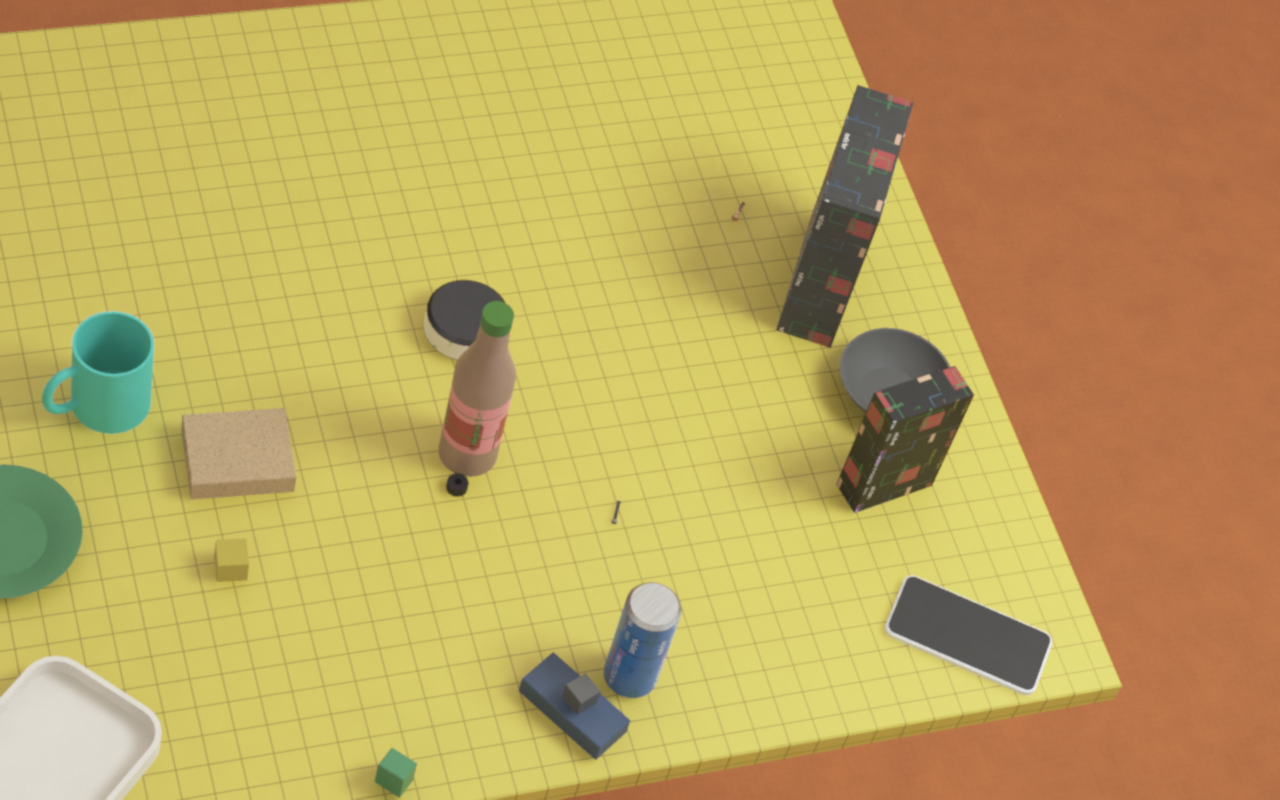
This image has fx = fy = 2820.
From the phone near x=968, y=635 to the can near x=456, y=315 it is 0.61 meters.
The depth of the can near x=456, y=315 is 2.88 meters.
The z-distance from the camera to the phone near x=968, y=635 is 2.79 meters.
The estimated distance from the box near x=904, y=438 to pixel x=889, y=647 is 0.21 meters.
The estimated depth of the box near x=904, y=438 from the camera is 2.78 meters.
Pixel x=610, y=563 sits 2.78 meters from the camera.
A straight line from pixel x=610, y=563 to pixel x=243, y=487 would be 0.37 meters long.
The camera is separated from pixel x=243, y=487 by 2.74 meters.
